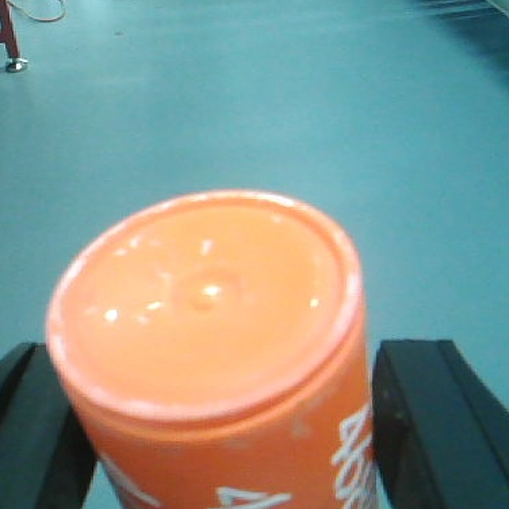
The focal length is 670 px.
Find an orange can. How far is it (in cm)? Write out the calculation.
Position in the image: (215, 347)
Opposite edges: (62, 384), (369, 364)
Size in pixels = √((369 - 62)² + (384 - 364)²) = 308 px
Real size ≈ 4.4 cm
Distance from the camera = focal length · real size / size in pixels = 670 · 4.4 / 308 = 9.6 cm
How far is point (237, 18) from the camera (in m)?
2.571
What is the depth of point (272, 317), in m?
0.096
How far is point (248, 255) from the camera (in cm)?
10.6
